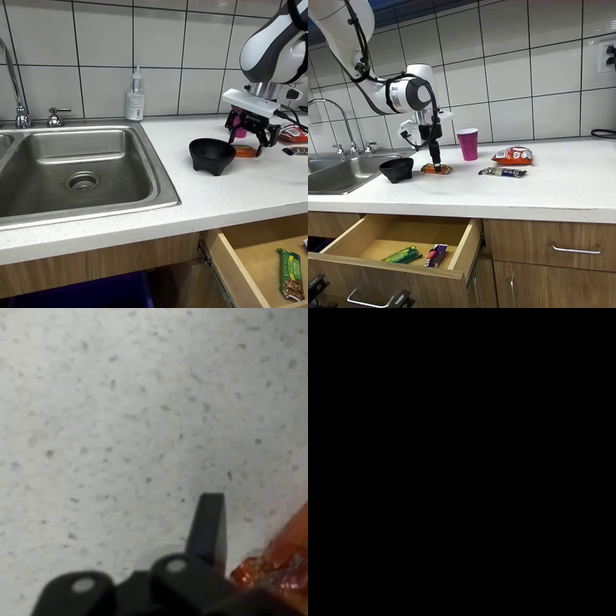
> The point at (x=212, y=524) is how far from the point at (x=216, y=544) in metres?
Looks like 0.009 meters.
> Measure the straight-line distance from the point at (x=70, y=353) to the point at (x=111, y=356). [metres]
About 0.012 meters apart.
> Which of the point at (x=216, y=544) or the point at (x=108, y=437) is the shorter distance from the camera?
Going with the point at (x=216, y=544).
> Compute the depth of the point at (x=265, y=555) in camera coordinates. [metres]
Estimated at 0.176 meters.
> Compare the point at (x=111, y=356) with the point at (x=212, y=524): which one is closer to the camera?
The point at (x=212, y=524) is in front.
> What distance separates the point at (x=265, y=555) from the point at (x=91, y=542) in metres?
Straight line: 0.060 meters.
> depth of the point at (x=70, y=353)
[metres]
Roughly 0.167 meters.
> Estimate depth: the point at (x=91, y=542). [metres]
0.190 meters from the camera.
